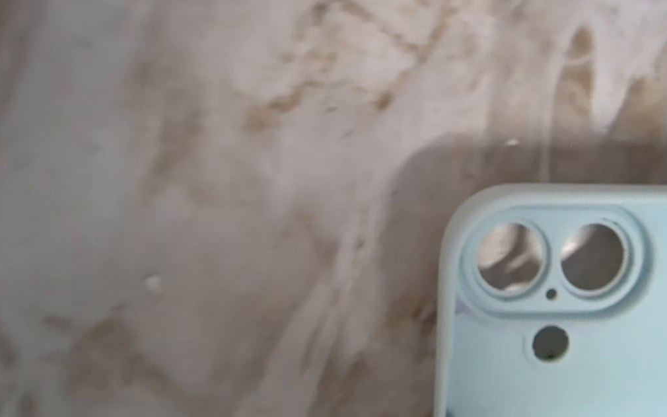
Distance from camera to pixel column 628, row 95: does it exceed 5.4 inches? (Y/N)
N
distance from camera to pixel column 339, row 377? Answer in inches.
~4.0 inches
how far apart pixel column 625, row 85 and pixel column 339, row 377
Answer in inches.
~3.4 inches
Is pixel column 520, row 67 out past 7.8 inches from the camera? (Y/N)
N
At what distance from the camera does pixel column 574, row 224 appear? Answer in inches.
~3.3 inches
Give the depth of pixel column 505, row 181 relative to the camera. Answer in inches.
~3.6 inches
